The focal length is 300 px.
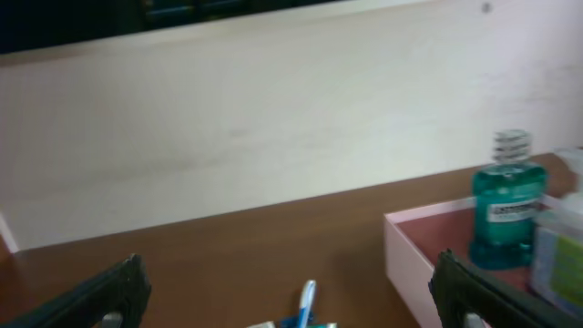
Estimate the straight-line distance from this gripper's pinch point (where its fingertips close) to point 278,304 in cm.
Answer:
31.6

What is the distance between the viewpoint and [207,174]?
61.7 cm

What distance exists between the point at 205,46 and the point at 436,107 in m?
0.49

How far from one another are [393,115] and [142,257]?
1.846 feet

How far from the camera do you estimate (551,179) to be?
566 mm

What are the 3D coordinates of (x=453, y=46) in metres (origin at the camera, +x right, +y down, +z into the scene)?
(0.325, -0.241, 0.594)

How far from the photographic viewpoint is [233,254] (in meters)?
0.49

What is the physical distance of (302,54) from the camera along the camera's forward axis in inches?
22.35

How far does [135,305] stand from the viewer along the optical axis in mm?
88

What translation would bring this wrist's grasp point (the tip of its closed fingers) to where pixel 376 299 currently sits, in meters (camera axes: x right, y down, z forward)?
(0.104, 0.131, 0.264)

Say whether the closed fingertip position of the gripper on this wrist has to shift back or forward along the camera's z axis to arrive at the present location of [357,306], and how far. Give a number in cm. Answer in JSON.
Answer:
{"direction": "forward", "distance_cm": 25.8}

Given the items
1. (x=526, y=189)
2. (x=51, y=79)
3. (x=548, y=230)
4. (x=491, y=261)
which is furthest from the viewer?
(x=51, y=79)

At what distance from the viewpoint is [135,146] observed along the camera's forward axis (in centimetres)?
58.3

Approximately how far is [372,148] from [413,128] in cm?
9.8

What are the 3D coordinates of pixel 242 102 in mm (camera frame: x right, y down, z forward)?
(-98, -122, 582)

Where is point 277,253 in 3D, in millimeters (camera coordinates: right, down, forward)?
(-25, 144, 479)

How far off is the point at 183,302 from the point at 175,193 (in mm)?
268

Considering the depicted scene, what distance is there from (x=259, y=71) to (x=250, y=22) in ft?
0.29

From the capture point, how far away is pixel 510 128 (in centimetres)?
66.4

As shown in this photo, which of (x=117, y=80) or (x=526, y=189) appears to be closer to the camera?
(x=526, y=189)

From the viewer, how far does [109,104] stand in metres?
0.56

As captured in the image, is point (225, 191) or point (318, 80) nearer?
point (318, 80)

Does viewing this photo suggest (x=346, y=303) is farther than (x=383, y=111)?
No

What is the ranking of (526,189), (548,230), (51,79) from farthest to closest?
(51,79) → (526,189) → (548,230)

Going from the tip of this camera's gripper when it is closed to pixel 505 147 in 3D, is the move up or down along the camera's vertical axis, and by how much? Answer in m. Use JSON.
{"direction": "up", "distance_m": 0.053}

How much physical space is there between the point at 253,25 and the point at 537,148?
0.70 metres

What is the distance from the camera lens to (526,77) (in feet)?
2.07
